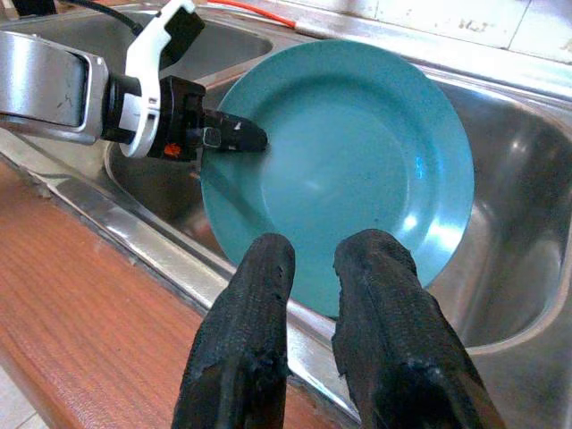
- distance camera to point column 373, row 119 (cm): 31.2
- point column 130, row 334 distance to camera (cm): 15.8
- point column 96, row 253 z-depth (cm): 19.2
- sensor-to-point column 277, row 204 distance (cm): 30.4
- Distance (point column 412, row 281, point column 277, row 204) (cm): 23.3
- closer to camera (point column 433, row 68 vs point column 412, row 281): point column 412, row 281
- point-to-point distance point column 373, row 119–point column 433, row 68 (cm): 20.8
